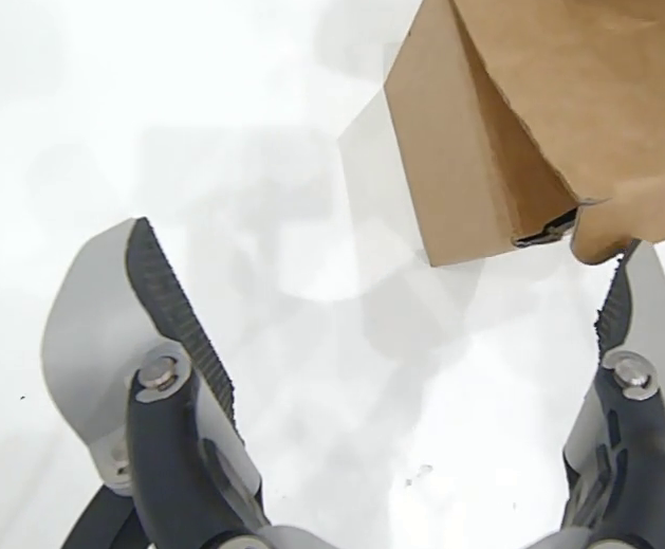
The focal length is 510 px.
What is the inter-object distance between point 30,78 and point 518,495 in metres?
0.254

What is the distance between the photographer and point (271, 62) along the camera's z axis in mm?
207

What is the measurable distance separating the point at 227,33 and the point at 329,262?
3.94 inches

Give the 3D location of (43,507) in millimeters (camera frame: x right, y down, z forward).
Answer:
(-100, 81, 194)

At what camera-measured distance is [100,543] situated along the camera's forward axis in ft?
0.272

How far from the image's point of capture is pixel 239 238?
204mm

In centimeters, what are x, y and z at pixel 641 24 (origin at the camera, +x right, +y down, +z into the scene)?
(8.9, -7.3, 13.0)

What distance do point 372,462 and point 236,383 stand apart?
62 millimetres

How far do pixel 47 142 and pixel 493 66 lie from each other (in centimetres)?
16.2

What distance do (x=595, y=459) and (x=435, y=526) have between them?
152mm

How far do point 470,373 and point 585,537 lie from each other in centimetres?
15.5

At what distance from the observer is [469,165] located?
15.2cm

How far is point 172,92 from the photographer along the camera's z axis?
0.666 ft

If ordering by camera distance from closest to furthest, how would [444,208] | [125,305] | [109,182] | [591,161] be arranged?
[125,305]
[591,161]
[444,208]
[109,182]

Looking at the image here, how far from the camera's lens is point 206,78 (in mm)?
204

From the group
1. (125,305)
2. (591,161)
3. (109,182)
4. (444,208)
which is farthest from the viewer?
(109,182)

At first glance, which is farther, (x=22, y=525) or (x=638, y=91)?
(x=22, y=525)

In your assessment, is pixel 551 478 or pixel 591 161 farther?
pixel 551 478

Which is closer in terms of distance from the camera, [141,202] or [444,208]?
[444,208]

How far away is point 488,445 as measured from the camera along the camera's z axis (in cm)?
21.1

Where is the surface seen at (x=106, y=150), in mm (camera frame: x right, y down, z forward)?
(-83, -46, 200)

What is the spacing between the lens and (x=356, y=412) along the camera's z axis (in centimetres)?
20.6

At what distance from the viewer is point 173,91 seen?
0.666 feet
